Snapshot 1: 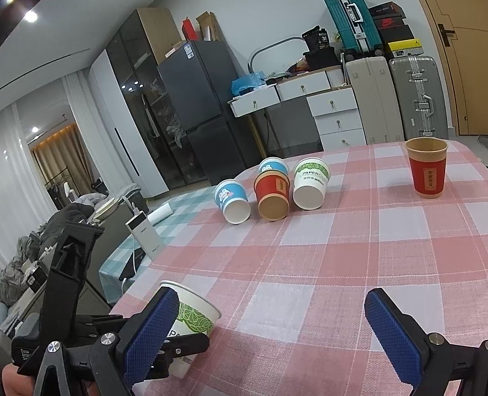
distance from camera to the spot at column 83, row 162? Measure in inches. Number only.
143.1
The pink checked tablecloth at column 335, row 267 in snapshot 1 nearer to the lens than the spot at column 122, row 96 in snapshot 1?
yep
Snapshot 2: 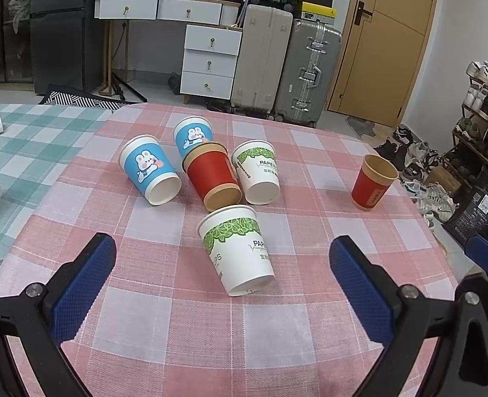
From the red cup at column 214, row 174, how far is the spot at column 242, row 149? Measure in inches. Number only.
3.4
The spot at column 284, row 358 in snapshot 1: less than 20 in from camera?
yep
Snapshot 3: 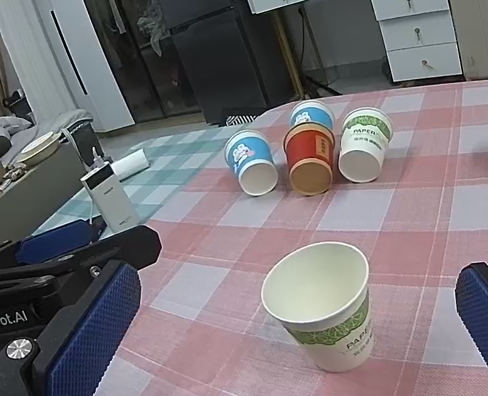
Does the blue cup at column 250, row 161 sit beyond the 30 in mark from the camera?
nope
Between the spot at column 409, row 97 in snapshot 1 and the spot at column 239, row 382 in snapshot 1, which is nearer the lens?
spot at column 239, row 382 in snapshot 1
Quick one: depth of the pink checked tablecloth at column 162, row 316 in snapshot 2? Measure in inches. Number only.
10.3
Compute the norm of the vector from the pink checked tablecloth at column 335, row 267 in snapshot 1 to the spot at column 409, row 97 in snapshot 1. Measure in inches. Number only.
69.5
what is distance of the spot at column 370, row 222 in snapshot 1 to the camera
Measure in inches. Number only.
11.3
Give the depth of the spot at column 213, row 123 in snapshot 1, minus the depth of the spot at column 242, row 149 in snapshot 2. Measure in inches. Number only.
67.9
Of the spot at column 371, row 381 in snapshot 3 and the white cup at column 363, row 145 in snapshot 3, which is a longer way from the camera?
white cup at column 363, row 145 in snapshot 3
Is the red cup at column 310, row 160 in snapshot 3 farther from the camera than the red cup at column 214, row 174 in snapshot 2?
yep
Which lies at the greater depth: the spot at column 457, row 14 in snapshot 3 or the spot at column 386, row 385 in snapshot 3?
spot at column 457, row 14 in snapshot 3
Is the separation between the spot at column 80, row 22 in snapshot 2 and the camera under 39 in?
nope
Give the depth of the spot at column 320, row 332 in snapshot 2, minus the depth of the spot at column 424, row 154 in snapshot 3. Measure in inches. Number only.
-6.8
